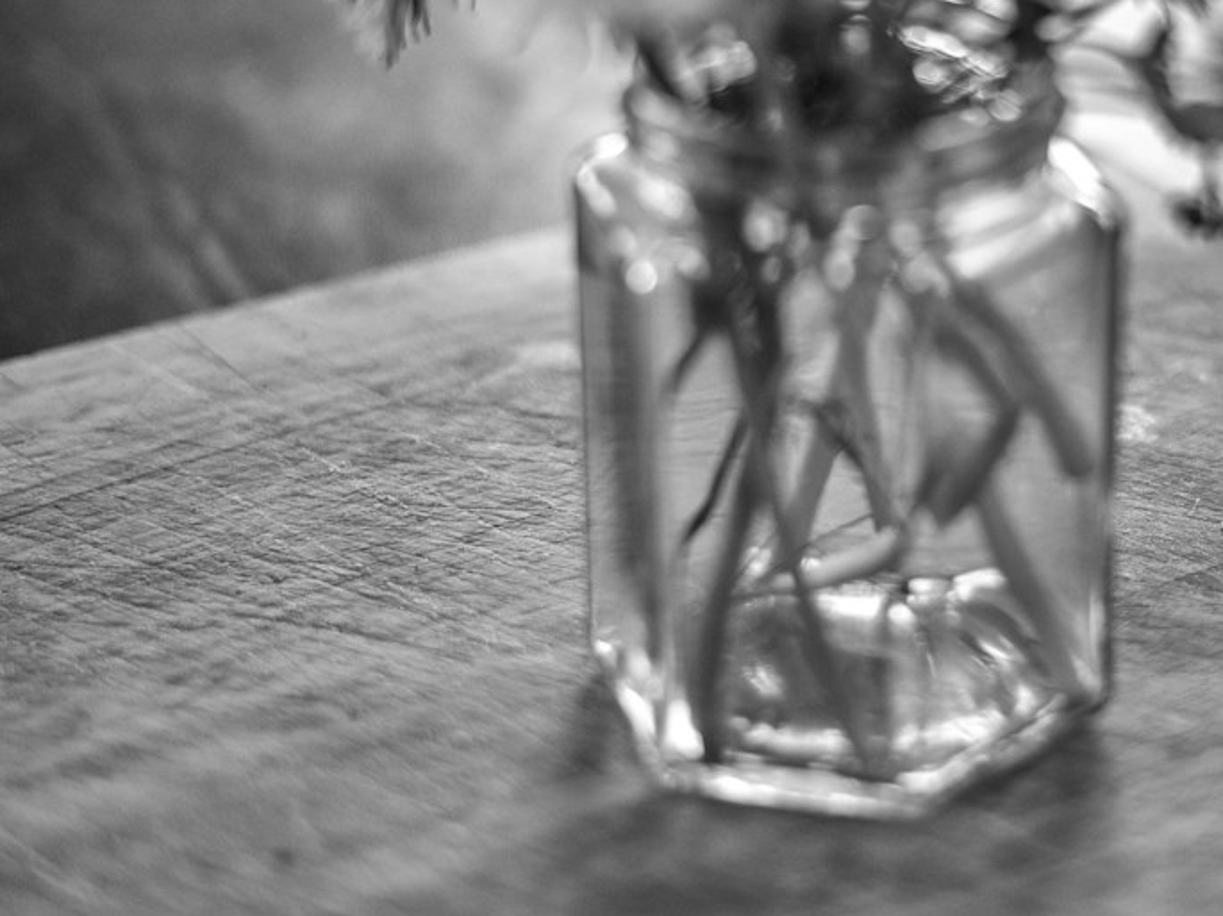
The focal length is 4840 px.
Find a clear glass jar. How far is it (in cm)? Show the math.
Position in the image: (850, 447)
Edges: (840, 811), (856, 136)
Size in the image = √((856 − 840)² + (811 − 136)²) = 675 px
Real size ≈ 8.0 cm
Depth = focal length × real size ÷ size in the image = 4840 × 8.0 ÷ 675 = 57.4 cm
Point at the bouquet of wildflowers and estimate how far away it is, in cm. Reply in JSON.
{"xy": [834, 15], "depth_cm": 55.6}
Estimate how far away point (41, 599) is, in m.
0.634
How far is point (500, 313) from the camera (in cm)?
71.9
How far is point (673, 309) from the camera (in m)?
0.562
